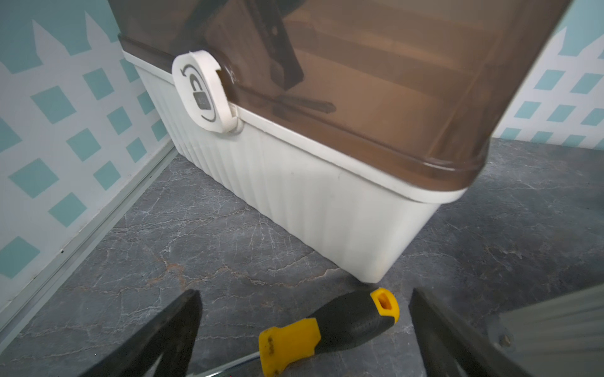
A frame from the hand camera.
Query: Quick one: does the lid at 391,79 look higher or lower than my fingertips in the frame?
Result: Higher
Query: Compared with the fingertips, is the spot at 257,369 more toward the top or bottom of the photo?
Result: Bottom
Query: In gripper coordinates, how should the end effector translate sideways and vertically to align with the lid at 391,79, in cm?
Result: Right 3.7 centimetres and up 8.4 centimetres
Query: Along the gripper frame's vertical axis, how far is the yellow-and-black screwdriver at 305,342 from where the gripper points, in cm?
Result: Down 9.4 centimetres
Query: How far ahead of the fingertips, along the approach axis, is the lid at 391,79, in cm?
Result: ~3.8 centimetres
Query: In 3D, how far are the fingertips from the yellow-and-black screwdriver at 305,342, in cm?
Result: ~10.0 centimetres
